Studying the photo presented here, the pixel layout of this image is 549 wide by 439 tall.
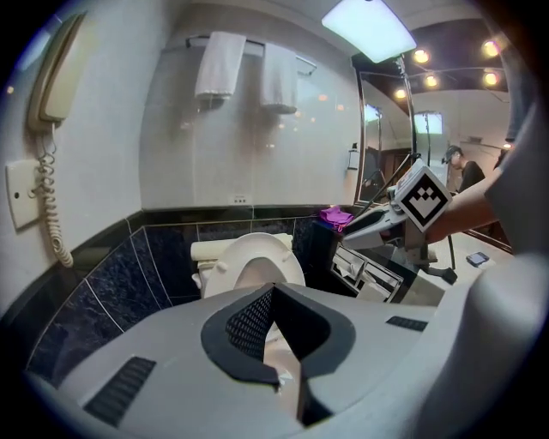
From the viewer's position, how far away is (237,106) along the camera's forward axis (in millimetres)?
413

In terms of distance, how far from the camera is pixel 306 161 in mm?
595

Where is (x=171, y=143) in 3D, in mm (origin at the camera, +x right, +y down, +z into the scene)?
(-371, -272, 368)

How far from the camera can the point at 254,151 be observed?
1.620 feet

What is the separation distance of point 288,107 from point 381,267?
678 mm

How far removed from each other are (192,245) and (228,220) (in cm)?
17.6

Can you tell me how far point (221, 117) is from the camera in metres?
0.408

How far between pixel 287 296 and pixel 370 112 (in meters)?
1.248

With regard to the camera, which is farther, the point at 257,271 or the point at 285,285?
the point at 257,271

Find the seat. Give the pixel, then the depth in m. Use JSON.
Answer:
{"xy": [258, 246], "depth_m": 0.405}

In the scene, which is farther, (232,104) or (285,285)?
(232,104)

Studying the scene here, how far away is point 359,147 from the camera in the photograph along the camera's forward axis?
27.68 inches

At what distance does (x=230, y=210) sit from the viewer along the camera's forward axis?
1.720ft

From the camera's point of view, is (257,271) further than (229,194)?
No

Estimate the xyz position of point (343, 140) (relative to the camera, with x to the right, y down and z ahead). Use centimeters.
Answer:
(42.3, -45.8, 64.5)

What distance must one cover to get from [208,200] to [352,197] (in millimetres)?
854

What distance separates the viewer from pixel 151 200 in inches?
15.48

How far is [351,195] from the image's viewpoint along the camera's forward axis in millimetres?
784
